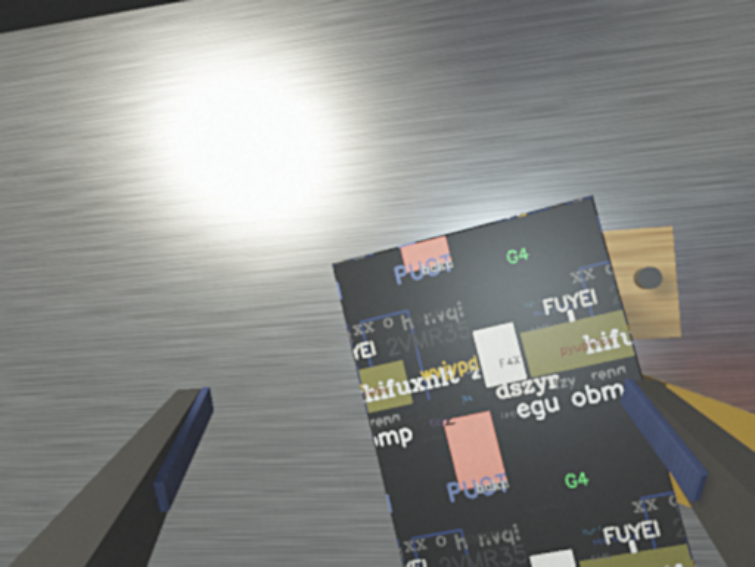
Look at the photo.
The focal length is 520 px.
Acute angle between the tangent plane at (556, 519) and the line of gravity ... 90 degrees
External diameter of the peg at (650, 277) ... 1.3 cm
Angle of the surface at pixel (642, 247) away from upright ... 90 degrees
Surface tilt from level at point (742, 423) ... 0 degrees
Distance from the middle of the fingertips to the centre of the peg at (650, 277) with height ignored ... 12.4 cm
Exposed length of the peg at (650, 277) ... 0.9 cm
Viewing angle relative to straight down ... 9 degrees
